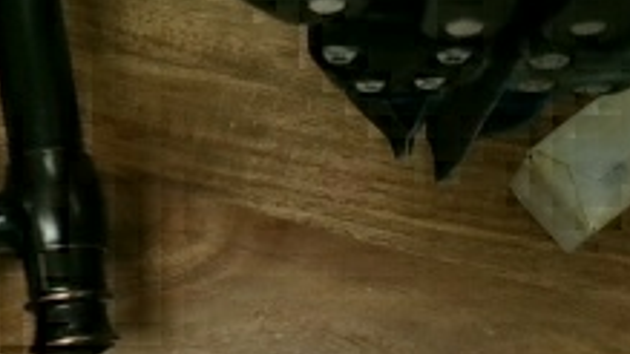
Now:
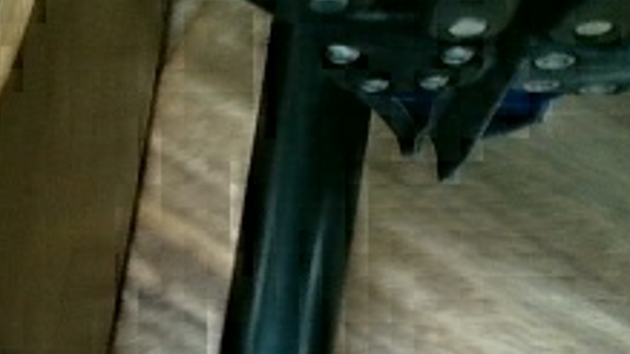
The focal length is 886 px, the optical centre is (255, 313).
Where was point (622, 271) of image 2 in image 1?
[180, 36]
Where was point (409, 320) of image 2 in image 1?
hidden
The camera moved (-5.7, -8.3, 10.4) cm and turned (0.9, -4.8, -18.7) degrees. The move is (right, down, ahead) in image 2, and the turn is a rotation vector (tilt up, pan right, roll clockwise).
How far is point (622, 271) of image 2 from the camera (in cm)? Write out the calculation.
In image 1: (180, 36)
Lens distortion: small
Corrected for the turn = (180, 36) rotated by (-0.9, 4.8, 18.7) degrees = (343, 53)
Parallax in x = 343 − 622 = -279 px
Pixels from centre = 343 − 255 = 88 px
Depth = (focal length × move right − pixels from centre × move ahead) / parallax = (886 × (-5.7) − 88 × 10.4) / (-279) = (-5050.2 − 915.2) / (-279) = -5965.4 / (-279) = 21.4 cm
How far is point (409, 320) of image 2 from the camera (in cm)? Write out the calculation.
In image 1: hidden, so can't triangulate
Estimated depth ≈ 22.1 cm
